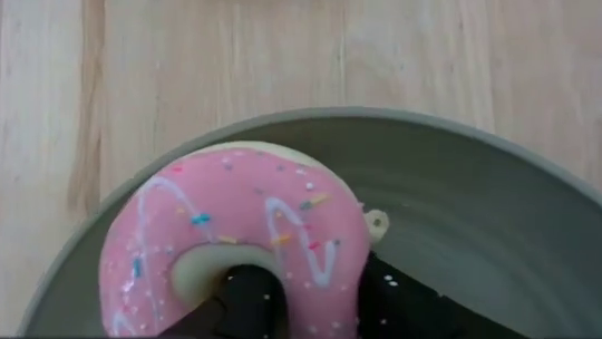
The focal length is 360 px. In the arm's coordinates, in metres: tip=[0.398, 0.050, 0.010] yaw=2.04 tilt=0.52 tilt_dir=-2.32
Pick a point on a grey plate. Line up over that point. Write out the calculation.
Grey plate: pixel (507, 235)
Spot straight below the gripper: (313, 263)
Error right in the picture ≈ 0.057 m
Error up in the picture ≈ 0.009 m
Picture right, in the arm's axes = (cos(yaw), sin(yaw)) = (cos(2.04), sin(2.04)) = (-0.452, 0.892)
Picture up, in the arm's axes = (-sin(yaw), cos(yaw)) = (-0.892, -0.452)
Move = error right × picture right + error up × picture up = 0.057 × (-0.452, 0.892) + 0.009 × (-0.892, -0.452) = (-0.034, 0.047) m
Target = tip + move = (0.398, 0.050) + (-0.034, 0.047) = (0.364, 0.097) m
Length of the move = √((-0.034)² + 0.047²) = 0.058 m
Lined up before moving (within 0.02 m)? 0.058 ≥ 0.02, so no
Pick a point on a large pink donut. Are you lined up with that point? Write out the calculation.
Large pink donut: pixel (235, 196)
Spot straight below the gripper: (313, 263)
Error right in the picture ≈ -0.014 m
Error up in the picture ≈ 0.016 m
Picture right, in the arm's axes = (cos(yaw), sin(yaw)) = (cos(2.04), sin(2.04)) = (-0.452, 0.892)
Picture up, in the arm's axes = (-sin(yaw), cos(yaw)) = (-0.892, -0.452)
Move = error right × picture right + error up × picture up = -0.014 × (-0.452, 0.892) + 0.016 × (-0.892, -0.452) = (-0.008, -0.020) m
Target = tip + move = (0.398, 0.050) + (-0.008, -0.020) = (0.390, 0.030) m
Length of the move = √((-0.008)² + (-0.020)²) = 0.022 m
Lined up (within 0.02 m)? 0.022 ≥ 0.02, so no
